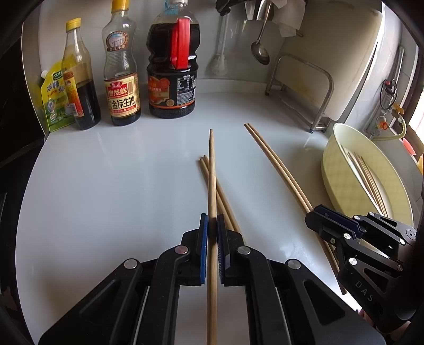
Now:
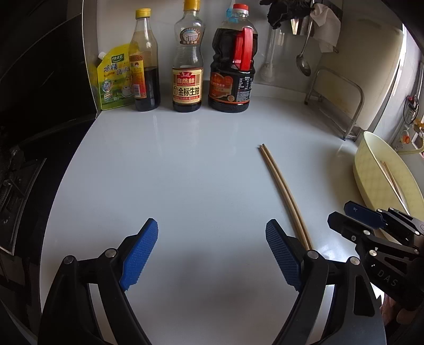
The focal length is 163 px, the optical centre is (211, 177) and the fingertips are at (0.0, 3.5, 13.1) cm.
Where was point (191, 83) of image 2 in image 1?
[124, 94]
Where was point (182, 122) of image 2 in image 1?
[124, 136]
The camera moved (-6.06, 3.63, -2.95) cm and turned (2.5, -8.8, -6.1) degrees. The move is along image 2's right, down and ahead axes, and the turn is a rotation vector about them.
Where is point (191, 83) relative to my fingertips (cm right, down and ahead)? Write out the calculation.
Same point in image 1: (124, 94)
Lens distortion: too large to triangulate
Depth ~ 28.2 cm
Right of the camera ~ -4.1 cm
Down from the camera ~ -18.5 cm
From the fingertips = (right, down, depth) - fingertips = (-4.1, -18.5, 28.2) - (0.0, 3.5, 13.1) = (-4.1, -22.0, 15.1) cm
Would closing now pinch that exact spot? no
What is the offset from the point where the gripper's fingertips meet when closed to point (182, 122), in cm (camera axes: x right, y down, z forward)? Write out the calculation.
Same point in image 1: (124, 136)
Lens distortion: too large to triangulate
Depth ~ 30.4 cm
Right of the camera ~ -5.8 cm
Down from the camera ~ -10.8 cm
From the fingertips = (right, down, depth) - fingertips = (-5.8, -10.8, 30.4) - (0.0, 3.5, 13.1) = (-5.8, -14.3, 17.3) cm
Would closing now pinch that exact spot? no
